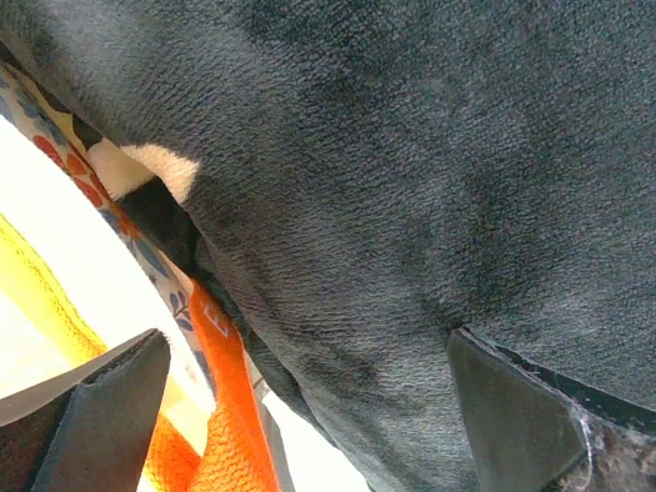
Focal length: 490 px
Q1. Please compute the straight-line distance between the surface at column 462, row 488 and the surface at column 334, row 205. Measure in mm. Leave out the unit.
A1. 131

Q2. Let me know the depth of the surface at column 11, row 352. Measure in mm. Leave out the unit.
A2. 271

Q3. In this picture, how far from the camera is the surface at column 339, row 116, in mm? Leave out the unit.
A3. 128

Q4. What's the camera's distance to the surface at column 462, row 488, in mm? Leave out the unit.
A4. 192

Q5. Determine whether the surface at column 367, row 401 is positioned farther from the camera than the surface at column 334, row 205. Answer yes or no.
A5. Yes

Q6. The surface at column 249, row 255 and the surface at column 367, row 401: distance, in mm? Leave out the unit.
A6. 72

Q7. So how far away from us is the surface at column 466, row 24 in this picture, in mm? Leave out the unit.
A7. 114

